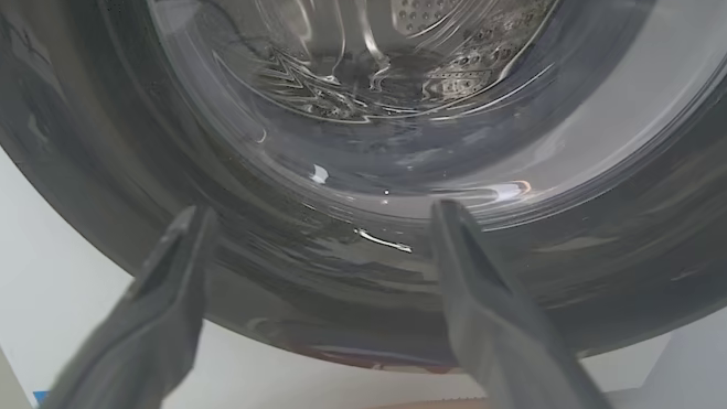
how far is it the spot at pixel <46, 299> to the door located at <10, 75> That's roughly 19 cm.
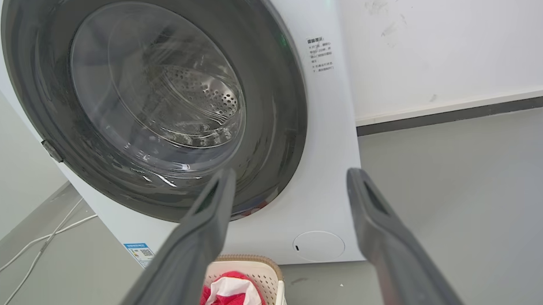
how far is it the door located at <39, 53> to the spot at pixel <530, 180> That's roughly 109 cm.
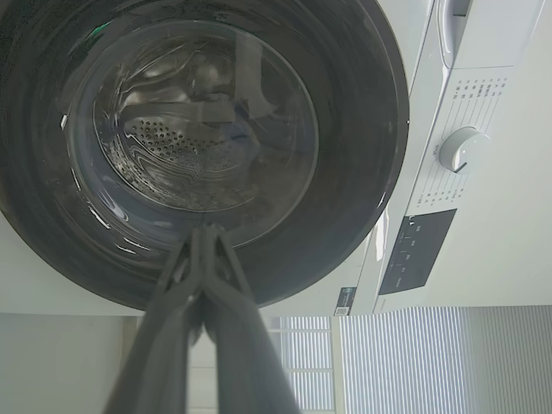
how far is it the spot at pixel <363, 306> to the door located at <29, 139> That's roughly 55 cm.
